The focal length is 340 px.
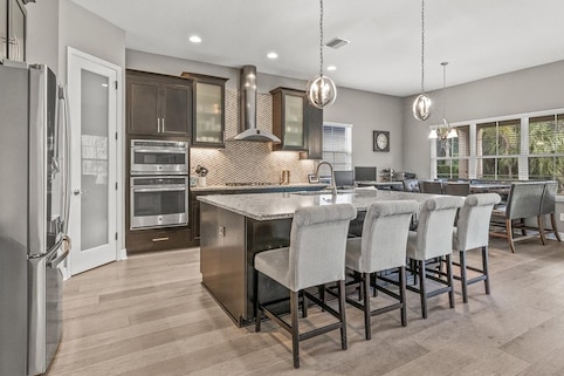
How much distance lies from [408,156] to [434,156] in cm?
68

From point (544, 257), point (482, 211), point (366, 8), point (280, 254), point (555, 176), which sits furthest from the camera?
point (555, 176)

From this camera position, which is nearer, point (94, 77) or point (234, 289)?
point (234, 289)

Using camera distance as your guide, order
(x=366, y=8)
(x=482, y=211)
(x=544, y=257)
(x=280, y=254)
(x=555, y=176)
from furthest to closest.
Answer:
(x=555, y=176) > (x=544, y=257) > (x=366, y=8) > (x=482, y=211) > (x=280, y=254)

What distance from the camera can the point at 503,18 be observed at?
12.4ft

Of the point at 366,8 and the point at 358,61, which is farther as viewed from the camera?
the point at 358,61

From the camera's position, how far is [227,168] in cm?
590

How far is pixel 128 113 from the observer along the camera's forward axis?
4650 mm

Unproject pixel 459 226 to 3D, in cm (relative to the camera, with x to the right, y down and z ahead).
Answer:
(156, 33, 293)

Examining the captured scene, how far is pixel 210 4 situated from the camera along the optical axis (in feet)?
12.0

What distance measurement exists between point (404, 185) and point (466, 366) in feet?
15.7

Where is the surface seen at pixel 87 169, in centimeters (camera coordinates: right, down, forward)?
(-226, -23, 409)

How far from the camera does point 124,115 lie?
456cm

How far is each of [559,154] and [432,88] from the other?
2.76 meters

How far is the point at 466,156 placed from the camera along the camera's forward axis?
6865 millimetres

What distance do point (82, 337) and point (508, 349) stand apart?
2.88 meters

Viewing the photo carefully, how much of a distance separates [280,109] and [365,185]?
2.49m

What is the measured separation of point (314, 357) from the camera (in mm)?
2182

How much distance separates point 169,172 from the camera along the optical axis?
4931 mm

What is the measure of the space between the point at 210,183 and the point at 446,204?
4004mm

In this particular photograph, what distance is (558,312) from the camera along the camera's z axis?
2.75 meters

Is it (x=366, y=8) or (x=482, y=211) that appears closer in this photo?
(x=482, y=211)

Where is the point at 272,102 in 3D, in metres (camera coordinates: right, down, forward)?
(-0.18, -1.61, 6.33)
